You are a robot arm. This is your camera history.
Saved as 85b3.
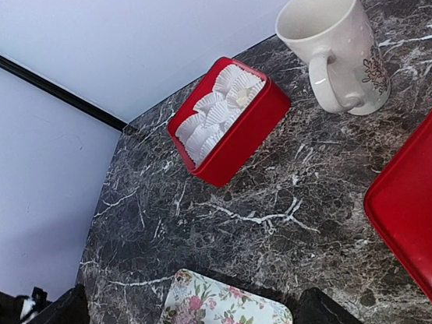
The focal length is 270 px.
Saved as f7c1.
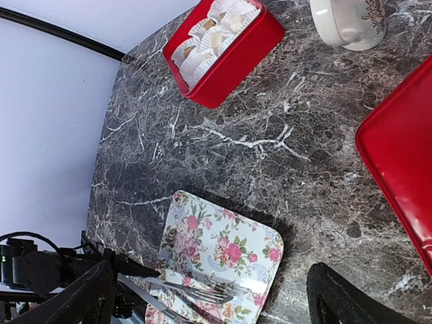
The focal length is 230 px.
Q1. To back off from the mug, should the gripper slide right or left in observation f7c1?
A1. Left.

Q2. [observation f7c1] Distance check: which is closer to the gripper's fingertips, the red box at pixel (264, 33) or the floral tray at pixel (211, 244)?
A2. The floral tray.

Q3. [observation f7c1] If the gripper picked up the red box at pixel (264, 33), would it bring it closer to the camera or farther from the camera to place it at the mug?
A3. Closer.

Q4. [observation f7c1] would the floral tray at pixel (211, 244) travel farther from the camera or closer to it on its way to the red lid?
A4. Closer.

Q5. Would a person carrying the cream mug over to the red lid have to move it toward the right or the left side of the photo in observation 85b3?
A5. Right.

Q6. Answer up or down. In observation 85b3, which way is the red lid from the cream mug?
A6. Down.

